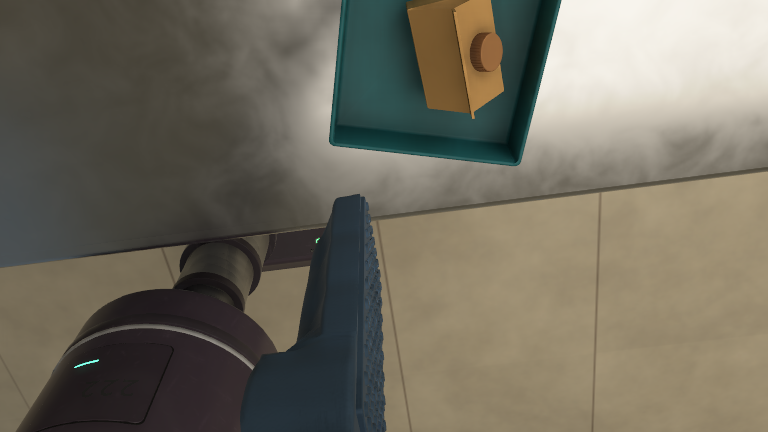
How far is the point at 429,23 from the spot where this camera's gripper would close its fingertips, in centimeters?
35.4

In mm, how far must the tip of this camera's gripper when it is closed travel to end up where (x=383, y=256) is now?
1555

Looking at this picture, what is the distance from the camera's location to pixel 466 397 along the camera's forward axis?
2017 millimetres

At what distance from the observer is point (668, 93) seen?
0.608 m

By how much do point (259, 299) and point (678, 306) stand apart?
4.041ft

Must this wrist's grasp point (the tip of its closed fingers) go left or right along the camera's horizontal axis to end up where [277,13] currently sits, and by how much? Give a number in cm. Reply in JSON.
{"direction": "left", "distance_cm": 9.3}

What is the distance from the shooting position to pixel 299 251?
4.950ft

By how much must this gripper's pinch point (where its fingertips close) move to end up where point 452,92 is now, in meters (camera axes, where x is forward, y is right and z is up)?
(0.330, 0.061, 0.113)

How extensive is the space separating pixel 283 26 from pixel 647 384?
184.8 cm

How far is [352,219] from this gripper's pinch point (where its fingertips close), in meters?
0.025

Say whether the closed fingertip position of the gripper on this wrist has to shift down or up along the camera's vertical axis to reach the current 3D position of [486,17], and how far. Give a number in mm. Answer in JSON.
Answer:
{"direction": "up", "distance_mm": 173}

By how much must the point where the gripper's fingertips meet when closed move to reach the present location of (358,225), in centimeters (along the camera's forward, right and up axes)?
(-2.7, -0.4, 0.5)

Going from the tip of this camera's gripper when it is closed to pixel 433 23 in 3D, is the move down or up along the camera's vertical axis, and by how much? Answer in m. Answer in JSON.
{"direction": "up", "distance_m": 0.165}

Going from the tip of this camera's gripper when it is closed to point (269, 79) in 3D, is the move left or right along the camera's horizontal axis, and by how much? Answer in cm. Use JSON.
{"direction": "left", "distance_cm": 10.6}

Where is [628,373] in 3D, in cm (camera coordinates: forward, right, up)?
(197.8, 77.0, -49.6)

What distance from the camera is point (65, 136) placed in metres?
0.620

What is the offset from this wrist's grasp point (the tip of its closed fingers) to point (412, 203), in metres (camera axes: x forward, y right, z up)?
(0.458, 0.033, 0.021)

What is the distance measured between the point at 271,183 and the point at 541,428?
1.742m

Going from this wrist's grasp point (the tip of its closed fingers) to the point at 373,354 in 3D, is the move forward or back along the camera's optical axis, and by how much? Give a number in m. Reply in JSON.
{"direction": "back", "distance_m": 0.058}

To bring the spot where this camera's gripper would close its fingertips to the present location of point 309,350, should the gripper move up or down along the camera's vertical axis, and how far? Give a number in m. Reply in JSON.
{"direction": "down", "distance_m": 0.020}
